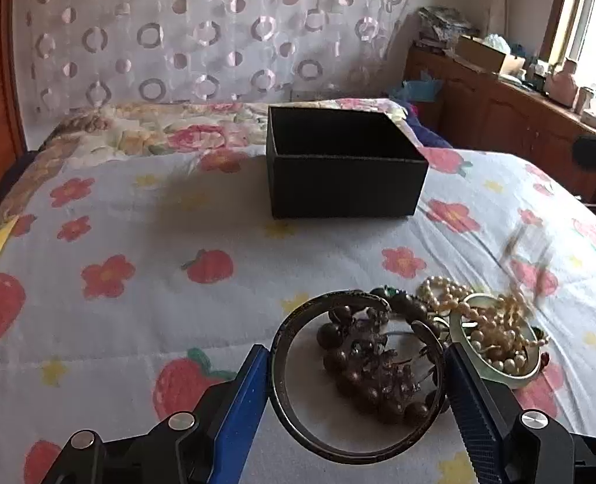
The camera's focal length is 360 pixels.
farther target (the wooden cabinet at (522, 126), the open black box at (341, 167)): The wooden cabinet
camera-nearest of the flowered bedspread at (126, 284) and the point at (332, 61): The flowered bedspread at (126, 284)
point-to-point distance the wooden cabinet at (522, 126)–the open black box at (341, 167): 1.5 meters
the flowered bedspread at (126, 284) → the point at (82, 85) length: 2.0 meters
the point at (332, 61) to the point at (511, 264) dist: 2.0 meters
